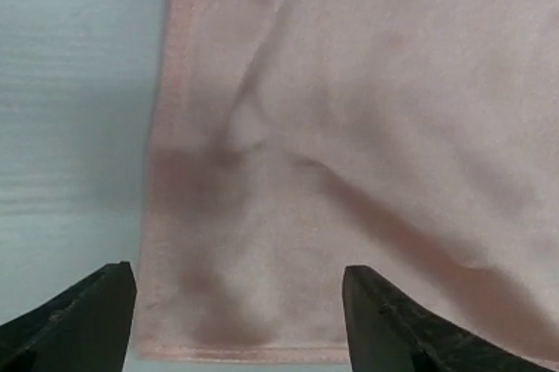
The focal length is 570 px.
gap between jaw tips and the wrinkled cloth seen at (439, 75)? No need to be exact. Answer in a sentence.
From the fingertips, the distance to the wrinkled cloth comes to 4 in.
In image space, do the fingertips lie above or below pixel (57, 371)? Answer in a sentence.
The fingertips appear above pixel (57, 371) in the shot.
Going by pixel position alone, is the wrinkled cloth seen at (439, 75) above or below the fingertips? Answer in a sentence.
In the 2D image, the wrinkled cloth seen at (439, 75) is above the fingertips.
